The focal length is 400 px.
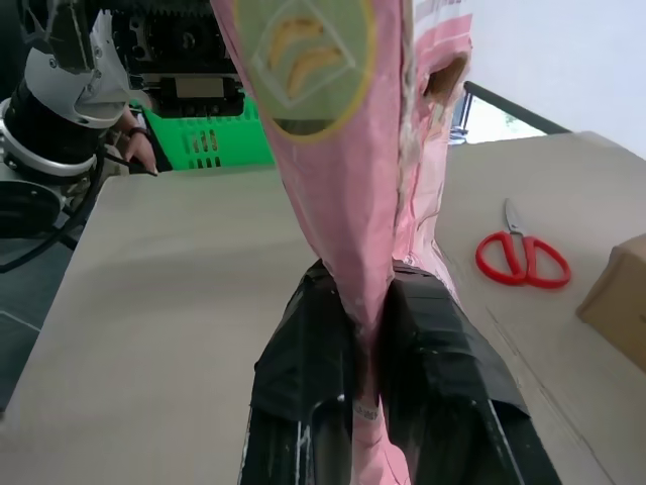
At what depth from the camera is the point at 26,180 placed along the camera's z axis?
0.284m

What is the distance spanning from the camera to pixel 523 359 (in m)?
0.305

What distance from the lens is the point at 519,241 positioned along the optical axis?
410 millimetres

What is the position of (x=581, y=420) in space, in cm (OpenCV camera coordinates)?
(17.8, 12.1, 26.6)

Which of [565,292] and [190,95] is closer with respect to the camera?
[190,95]

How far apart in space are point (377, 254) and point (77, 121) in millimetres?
283

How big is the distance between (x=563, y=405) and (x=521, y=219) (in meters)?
0.225

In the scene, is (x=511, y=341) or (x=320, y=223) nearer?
(x=320, y=223)

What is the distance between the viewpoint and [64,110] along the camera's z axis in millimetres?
261

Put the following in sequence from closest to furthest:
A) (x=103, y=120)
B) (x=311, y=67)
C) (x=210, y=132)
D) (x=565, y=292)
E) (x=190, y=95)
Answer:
(x=311, y=67) < (x=190, y=95) < (x=103, y=120) < (x=565, y=292) < (x=210, y=132)

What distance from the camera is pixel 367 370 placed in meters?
0.072

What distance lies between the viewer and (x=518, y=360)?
304 mm

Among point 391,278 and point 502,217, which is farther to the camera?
point 502,217

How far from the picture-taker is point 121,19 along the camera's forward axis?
129mm

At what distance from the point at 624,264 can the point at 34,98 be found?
1.400ft

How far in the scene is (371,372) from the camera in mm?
72

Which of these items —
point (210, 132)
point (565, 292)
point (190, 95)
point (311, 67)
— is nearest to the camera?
point (311, 67)

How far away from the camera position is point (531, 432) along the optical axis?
2.21 inches

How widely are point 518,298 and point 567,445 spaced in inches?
5.10

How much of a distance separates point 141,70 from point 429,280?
0.125 meters

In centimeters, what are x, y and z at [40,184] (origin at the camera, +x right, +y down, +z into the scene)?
(-20.3, -4.2, 28.9)

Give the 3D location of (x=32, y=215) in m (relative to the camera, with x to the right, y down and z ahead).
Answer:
(-0.211, -0.020, 0.292)

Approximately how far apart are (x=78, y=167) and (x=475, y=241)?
366 millimetres
